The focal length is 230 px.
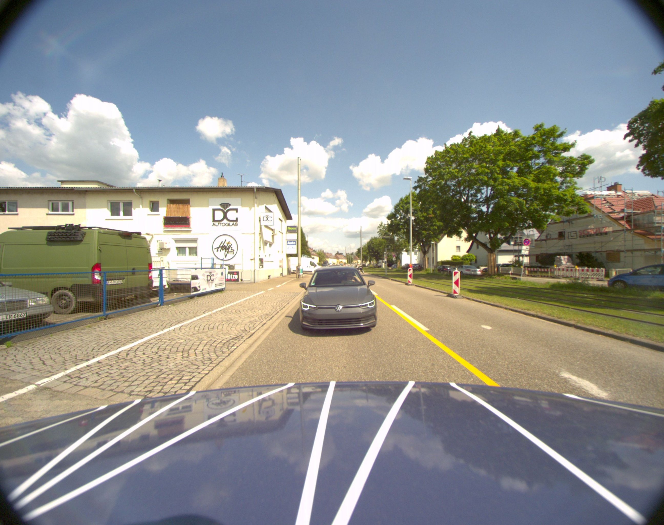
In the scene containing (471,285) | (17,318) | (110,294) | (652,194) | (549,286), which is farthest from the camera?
(652,194)

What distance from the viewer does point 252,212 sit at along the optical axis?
1785 cm

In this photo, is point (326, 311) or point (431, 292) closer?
point (326, 311)

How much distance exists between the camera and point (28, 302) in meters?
4.48

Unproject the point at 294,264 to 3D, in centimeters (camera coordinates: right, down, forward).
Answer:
(-555, -9, 3347)

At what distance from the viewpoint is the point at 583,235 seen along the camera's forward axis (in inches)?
1037

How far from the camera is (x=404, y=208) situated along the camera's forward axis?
38.6 m

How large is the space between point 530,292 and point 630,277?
4.81 metres

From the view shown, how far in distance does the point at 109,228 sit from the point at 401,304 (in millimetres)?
22118

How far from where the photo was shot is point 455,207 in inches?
889

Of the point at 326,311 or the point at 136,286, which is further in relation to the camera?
the point at 136,286

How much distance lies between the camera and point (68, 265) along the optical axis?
260 inches

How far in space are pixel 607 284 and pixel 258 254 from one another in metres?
21.9

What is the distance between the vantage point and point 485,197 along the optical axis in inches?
1035

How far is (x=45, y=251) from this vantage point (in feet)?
21.8

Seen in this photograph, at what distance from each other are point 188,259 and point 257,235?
570cm

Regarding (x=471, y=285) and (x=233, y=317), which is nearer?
(x=233, y=317)

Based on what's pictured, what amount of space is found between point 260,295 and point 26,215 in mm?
21326

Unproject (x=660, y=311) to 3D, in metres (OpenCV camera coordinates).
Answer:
(11.13, 1.56, 7.93)

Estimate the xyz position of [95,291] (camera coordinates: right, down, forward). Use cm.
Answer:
(-677, 76, 663)

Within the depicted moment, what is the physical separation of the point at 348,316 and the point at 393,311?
3.45 metres

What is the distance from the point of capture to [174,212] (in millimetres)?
17652

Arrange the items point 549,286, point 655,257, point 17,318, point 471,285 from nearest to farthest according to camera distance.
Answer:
point 17,318, point 549,286, point 471,285, point 655,257
